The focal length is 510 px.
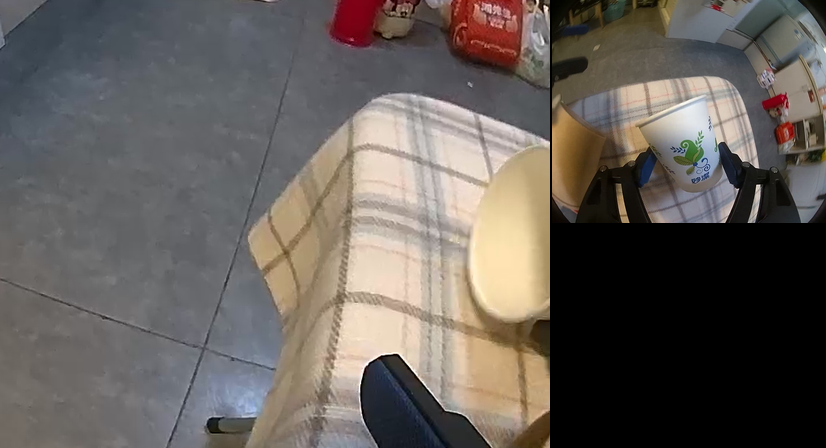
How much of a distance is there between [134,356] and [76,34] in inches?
37.32

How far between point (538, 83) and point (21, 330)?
1.677m

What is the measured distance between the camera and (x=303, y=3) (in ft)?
5.122

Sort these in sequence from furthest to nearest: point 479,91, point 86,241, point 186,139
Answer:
1. point 479,91
2. point 186,139
3. point 86,241

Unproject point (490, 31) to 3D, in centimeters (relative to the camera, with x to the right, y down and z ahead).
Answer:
(71.3, -58.2, 143.0)

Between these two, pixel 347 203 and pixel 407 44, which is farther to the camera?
pixel 407 44

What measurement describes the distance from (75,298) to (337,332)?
643mm

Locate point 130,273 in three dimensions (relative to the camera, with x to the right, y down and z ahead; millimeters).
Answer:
(-233, 81, 798)

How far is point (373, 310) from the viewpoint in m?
0.208

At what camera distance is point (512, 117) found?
1372 millimetres

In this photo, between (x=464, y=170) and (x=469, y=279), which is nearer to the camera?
(x=469, y=279)

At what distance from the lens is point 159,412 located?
0.663m

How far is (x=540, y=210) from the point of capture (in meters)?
0.199

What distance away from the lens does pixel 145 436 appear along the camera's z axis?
24.97 inches

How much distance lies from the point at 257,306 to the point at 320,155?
20.52 inches

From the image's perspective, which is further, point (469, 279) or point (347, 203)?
point (347, 203)

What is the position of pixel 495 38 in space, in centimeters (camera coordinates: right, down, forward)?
(73.5, -56.5, 144.0)

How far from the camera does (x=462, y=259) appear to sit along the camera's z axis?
23.7 centimetres

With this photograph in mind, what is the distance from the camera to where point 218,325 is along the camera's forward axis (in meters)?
0.773

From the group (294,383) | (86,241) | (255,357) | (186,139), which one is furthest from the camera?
(186,139)

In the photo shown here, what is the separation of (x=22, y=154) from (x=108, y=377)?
0.510m

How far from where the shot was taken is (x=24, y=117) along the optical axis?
0.994 m

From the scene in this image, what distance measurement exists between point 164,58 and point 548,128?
3.791ft
